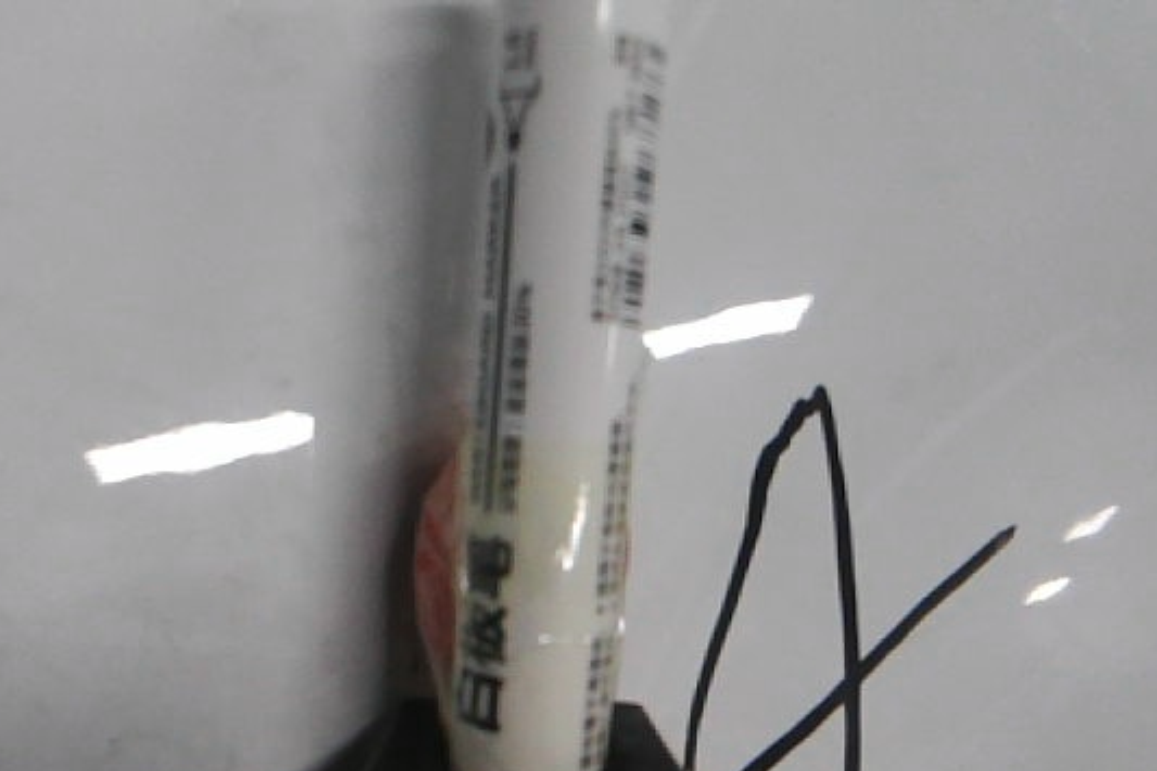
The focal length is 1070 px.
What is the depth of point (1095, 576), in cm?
18.3
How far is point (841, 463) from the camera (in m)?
0.145
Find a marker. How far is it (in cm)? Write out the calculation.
Pixel: (576, 107)
Endpoints: (458, 510), (627, 525)
Apparent size = sqrt((627 - 458)**2 + (525 - 510)**2) = 170 px
True size ~ 1.5 cm
Depth = focal length * true size / apparent size = 1070 * 1.5 / 170 = 9.4 cm
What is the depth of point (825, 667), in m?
0.152
